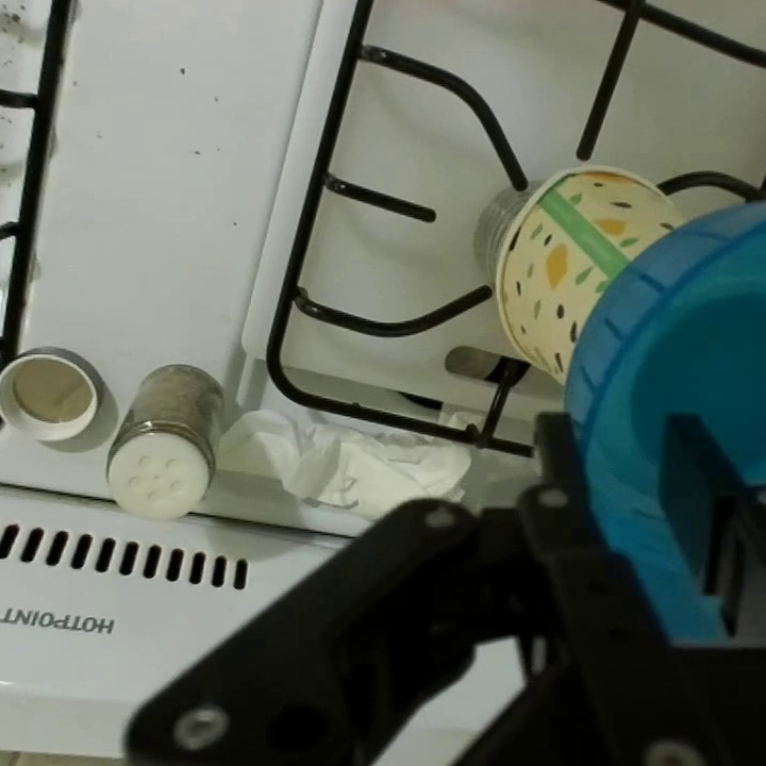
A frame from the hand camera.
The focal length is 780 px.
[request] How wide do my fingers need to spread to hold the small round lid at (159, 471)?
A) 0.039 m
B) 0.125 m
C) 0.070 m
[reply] A
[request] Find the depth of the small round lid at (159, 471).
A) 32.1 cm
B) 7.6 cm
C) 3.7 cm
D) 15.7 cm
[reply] A
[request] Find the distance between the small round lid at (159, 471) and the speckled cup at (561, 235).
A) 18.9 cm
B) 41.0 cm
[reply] A
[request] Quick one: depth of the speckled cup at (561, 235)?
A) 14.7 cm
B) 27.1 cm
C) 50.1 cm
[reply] B
